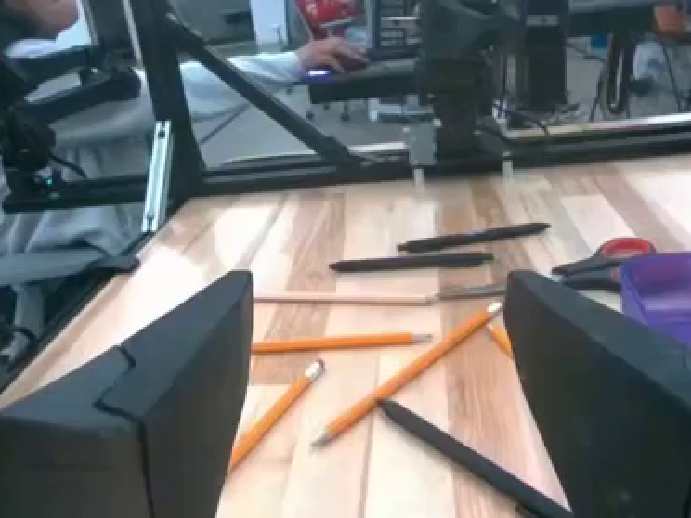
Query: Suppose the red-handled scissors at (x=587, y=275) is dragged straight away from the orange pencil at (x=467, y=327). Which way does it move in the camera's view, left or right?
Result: Right.
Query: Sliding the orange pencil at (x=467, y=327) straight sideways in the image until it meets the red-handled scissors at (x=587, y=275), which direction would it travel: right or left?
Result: Right.
